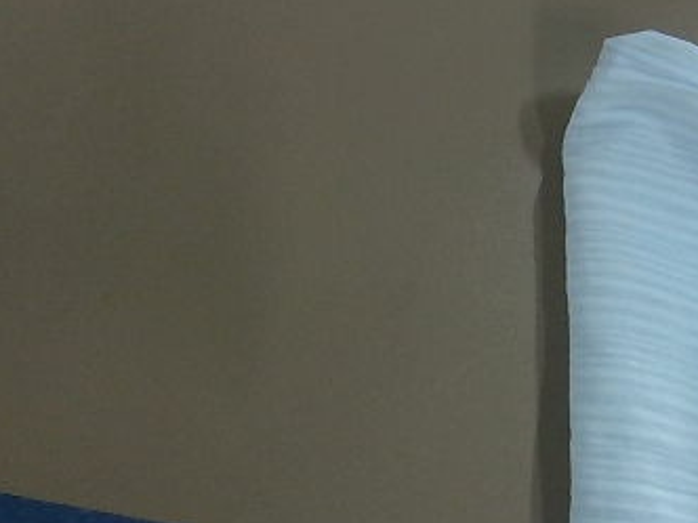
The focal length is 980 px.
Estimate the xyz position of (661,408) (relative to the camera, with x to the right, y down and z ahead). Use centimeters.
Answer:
(10.0, 4.7, 30.8)

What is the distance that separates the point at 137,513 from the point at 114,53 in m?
0.138

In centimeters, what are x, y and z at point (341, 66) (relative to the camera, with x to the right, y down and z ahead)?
(-0.2, -6.4, 32.1)

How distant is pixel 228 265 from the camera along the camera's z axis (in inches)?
11.70

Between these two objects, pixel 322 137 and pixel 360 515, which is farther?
pixel 322 137

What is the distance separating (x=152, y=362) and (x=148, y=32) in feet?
0.340

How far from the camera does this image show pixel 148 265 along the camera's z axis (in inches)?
11.52

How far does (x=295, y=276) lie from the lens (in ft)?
0.985

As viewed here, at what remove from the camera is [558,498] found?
0.298 m

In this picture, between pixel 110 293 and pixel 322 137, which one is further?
pixel 322 137

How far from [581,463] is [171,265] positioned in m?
0.137

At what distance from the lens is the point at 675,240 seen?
31.7cm

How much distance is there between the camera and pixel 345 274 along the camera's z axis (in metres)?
0.303

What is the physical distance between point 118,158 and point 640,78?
6.60 inches

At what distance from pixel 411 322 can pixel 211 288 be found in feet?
0.203

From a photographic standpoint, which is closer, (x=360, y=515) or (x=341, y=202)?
(x=360, y=515)

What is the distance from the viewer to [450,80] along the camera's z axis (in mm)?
328

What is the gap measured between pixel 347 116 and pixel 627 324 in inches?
4.42

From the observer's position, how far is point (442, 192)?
0.317 meters

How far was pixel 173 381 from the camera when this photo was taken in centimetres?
28.6

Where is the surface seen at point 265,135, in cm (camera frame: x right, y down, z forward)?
(-2.6, -4.0, 31.0)
